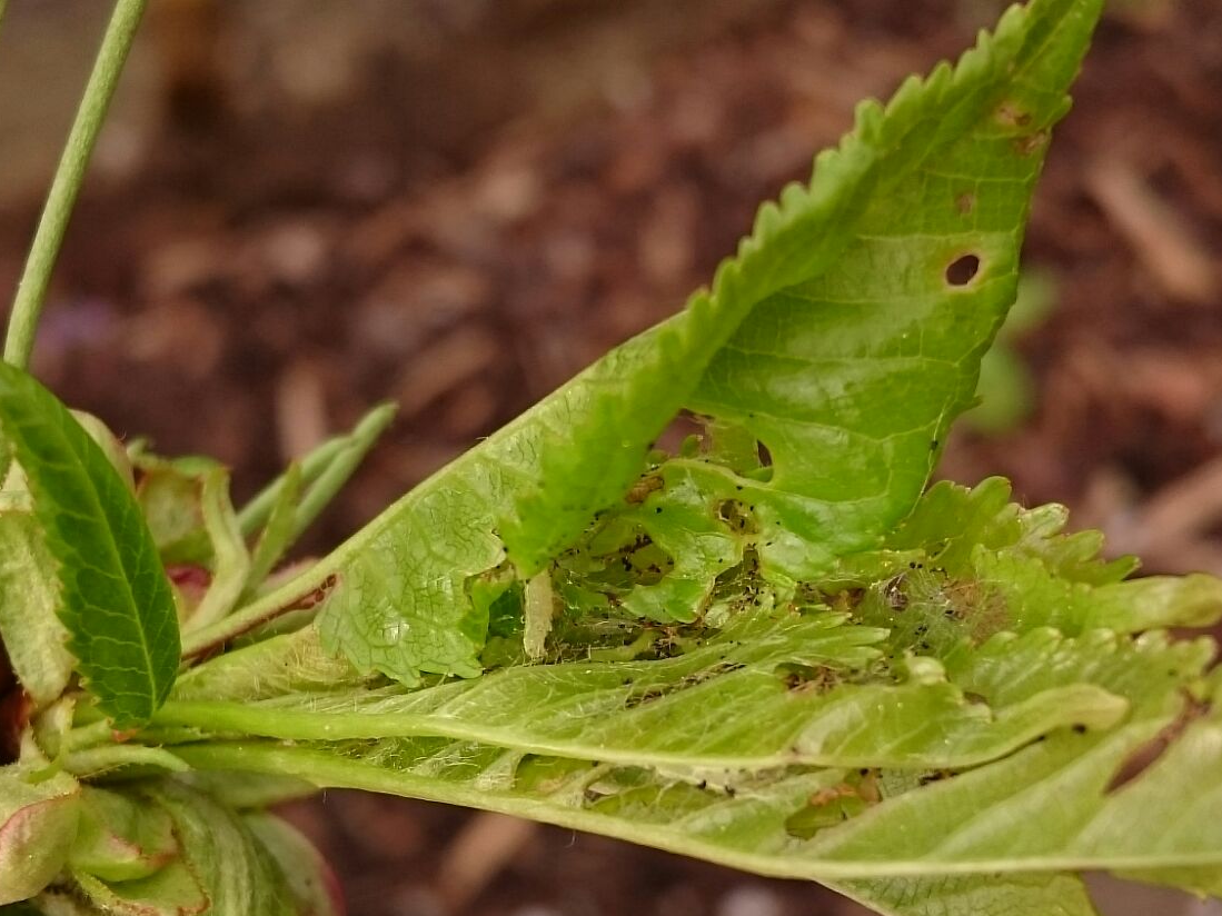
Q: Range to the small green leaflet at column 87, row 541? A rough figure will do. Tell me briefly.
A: Looks like 113 mm.
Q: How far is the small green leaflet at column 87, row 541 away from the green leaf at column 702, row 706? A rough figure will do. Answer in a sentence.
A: I get 33 mm.
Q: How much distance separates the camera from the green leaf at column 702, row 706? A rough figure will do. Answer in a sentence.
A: It's about 117 mm away.
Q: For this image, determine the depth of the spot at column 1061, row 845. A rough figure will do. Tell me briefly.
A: Somewhere near 107 mm.
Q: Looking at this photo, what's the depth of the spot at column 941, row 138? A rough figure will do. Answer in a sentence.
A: Its depth is about 109 mm.
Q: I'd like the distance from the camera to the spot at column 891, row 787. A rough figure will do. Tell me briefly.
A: 114 mm, roughly.
